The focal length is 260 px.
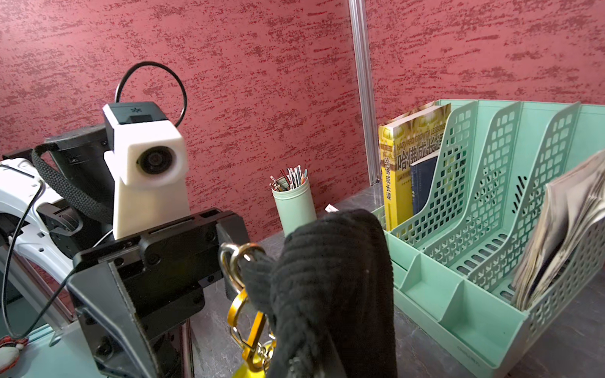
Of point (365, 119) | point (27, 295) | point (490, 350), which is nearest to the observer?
point (490, 350)

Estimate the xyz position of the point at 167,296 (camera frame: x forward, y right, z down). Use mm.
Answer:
(188, -100, 75)

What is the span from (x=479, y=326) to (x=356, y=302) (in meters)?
0.444

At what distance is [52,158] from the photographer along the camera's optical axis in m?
0.215

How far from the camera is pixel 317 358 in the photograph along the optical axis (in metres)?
0.066

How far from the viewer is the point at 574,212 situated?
0.974 ft

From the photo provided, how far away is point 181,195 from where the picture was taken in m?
0.186

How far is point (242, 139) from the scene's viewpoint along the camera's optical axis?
0.734m

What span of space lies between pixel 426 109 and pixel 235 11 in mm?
507

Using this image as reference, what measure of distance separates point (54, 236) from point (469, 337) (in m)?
0.562

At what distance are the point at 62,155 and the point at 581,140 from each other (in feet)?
2.243

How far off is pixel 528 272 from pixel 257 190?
64.3 centimetres

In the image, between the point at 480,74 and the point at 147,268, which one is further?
the point at 480,74

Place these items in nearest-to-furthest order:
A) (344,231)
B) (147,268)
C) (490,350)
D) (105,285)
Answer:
(344,231) < (105,285) < (147,268) < (490,350)

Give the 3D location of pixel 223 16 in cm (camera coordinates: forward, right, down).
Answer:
(63.3, -19.3, -39.3)

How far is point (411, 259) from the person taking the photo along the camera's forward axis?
19.03 inches

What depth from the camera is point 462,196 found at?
2.026 ft

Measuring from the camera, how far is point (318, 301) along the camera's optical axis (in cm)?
7.1

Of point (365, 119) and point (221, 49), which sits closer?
point (221, 49)

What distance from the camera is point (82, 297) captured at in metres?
0.131

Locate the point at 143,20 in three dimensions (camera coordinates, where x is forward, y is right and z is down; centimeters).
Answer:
(57.0, -35.1, -34.6)

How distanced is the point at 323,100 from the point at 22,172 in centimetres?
68.7
